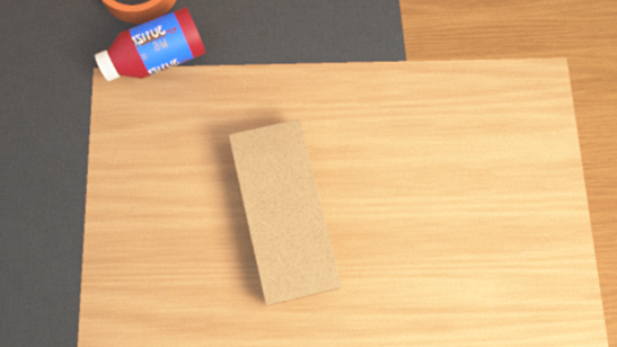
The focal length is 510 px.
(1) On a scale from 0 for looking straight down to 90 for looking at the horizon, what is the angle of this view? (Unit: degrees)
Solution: 16°
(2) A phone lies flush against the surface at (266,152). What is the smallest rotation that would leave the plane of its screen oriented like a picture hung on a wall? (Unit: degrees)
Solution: 90°
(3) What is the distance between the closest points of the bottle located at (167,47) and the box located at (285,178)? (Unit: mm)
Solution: 105 millimeters
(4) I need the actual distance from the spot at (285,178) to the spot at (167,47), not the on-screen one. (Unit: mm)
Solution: 190 millimeters
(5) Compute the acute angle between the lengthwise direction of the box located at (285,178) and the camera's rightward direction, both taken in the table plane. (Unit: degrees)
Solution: 77°
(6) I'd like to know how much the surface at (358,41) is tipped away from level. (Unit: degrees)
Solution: 0°
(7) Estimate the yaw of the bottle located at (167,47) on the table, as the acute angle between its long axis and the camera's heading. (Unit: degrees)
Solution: 62°
